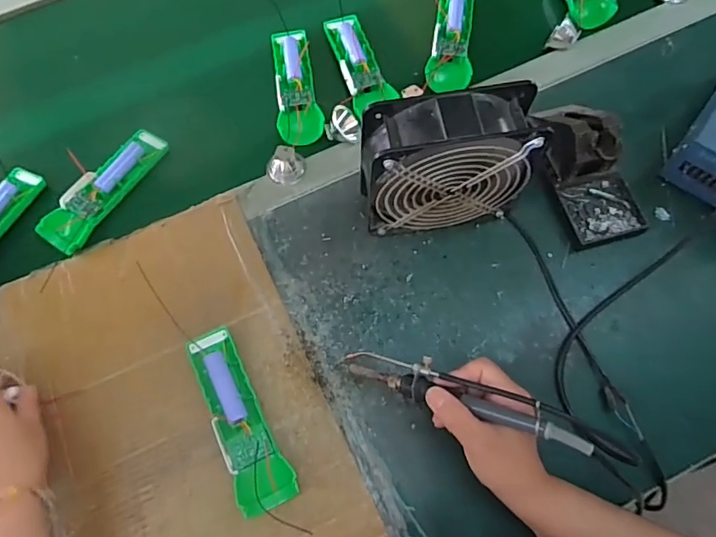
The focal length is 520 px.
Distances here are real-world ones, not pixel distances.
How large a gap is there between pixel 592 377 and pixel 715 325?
0.12 meters

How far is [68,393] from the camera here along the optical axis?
17.78 inches

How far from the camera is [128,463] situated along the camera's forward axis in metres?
0.43

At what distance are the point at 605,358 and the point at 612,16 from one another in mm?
407

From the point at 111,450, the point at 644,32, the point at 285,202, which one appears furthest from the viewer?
the point at 644,32

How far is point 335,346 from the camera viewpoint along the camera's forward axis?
479 millimetres

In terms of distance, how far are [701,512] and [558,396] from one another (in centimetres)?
64.4

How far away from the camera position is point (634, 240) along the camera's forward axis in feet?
1.67

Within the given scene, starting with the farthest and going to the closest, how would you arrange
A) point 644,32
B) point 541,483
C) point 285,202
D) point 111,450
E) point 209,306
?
1. point 644,32
2. point 285,202
3. point 209,306
4. point 111,450
5. point 541,483

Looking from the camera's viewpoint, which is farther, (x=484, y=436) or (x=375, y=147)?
(x=375, y=147)

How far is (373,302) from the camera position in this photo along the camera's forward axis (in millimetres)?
499

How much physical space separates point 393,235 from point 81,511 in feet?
1.21

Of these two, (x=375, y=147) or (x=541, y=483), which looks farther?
(x=375, y=147)

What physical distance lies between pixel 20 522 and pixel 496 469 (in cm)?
33.3

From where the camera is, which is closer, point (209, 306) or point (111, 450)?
point (111, 450)

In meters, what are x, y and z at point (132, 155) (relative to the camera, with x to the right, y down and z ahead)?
(-0.243, -0.121, 0.540)

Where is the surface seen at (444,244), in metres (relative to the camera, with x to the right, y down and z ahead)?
(0.086, -0.024, 0.525)

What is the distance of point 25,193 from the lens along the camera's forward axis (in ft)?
1.74

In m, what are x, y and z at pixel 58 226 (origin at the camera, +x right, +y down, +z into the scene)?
(-0.314, -0.044, 0.522)

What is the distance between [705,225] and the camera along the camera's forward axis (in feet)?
1.64

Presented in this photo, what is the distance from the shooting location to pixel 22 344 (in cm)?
46.7

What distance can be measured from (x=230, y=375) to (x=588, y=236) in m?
0.36

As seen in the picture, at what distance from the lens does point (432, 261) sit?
0.52 metres
